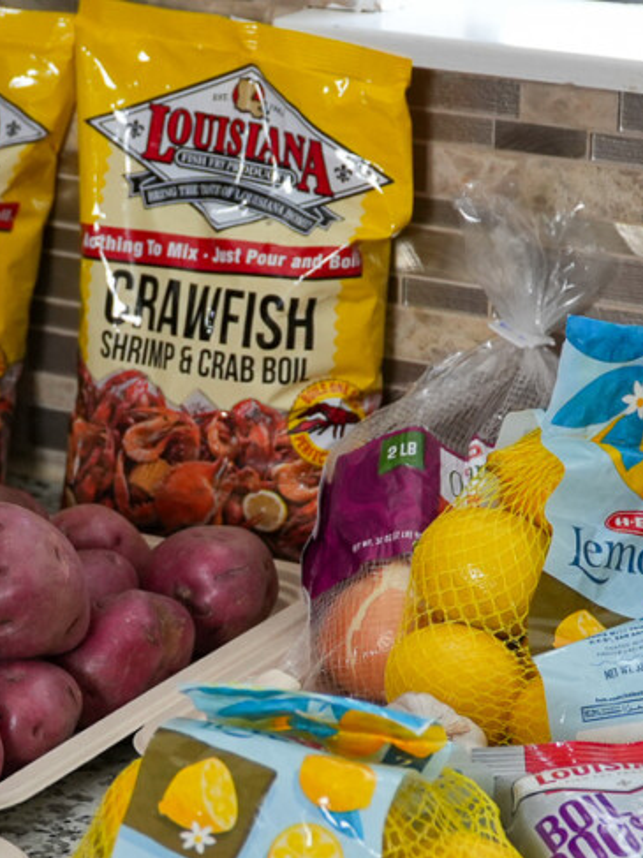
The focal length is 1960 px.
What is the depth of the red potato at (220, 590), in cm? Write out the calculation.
Edge pixels: (156, 592), (251, 532)
True span: about 7.7 cm
Apparent span = sqrt((251 - 156)^2 + (592 - 532)^2) = 112 px
Distance from the camera = focal length * true span / apparent span = 1960 * 7.7 / 112 = 134.8 cm
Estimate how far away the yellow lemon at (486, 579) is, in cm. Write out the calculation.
Edge pixels: (412, 553), (539, 579)
True span: about 7.8 cm
Apparent span = sqrt((539 - 412)^2 + (579 - 553)^2) = 130 px
Distance from the camera = focal length * true span / apparent span = 1960 * 7.8 / 130 = 117.6 cm
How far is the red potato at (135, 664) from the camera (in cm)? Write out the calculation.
Edge pixels: (72, 676), (186, 609)
True span: about 8.4 cm
Apparent span = sqrt((186 - 72)^2 + (676 - 609)^2) = 132 px
Distance from the camera = focal length * true span / apparent span = 1960 * 8.4 / 132 = 124.7 cm
